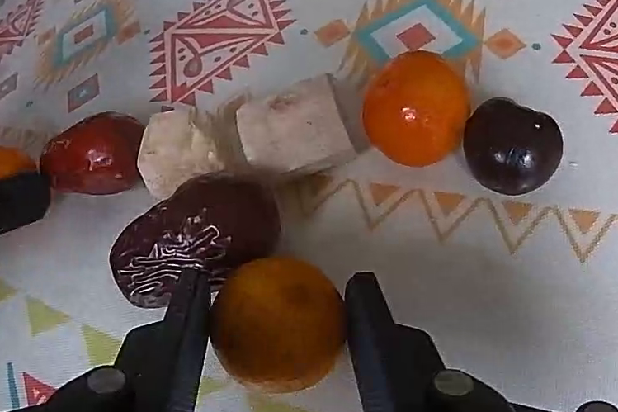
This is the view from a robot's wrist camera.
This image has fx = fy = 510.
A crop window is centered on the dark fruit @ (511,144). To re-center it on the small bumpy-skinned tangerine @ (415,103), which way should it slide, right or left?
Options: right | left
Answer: left
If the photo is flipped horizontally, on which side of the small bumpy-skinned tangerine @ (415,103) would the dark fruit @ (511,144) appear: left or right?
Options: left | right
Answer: left
